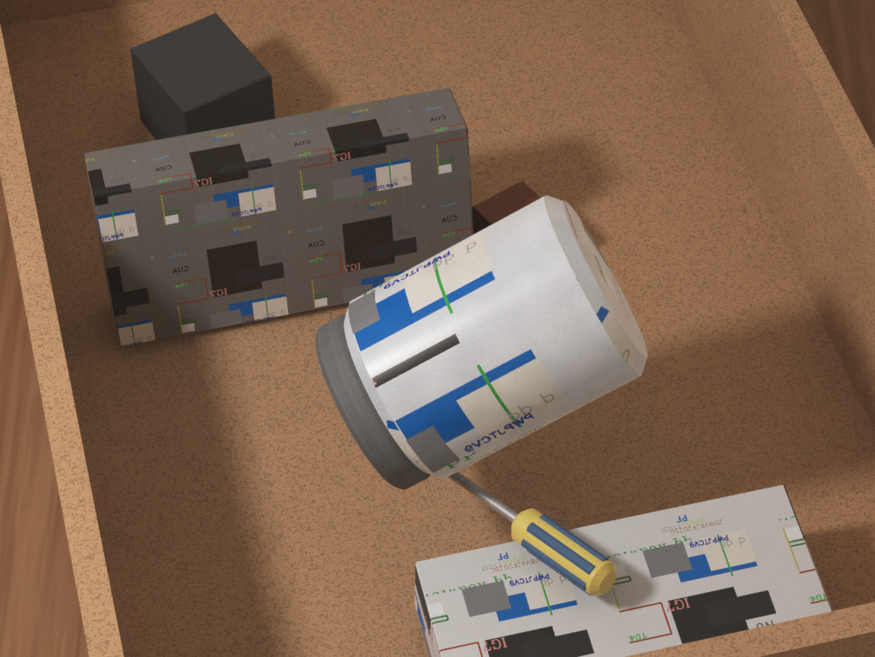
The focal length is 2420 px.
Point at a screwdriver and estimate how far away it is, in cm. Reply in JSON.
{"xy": [551, 543], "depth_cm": 104.7}
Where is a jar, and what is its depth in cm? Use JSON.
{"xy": [480, 345], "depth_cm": 101.9}
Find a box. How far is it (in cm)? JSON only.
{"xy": [278, 213], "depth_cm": 118.0}
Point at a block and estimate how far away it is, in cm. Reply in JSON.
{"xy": [199, 81], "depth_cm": 126.5}
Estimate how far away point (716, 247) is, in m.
1.255
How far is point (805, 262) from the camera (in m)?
1.229
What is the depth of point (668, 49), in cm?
135.8
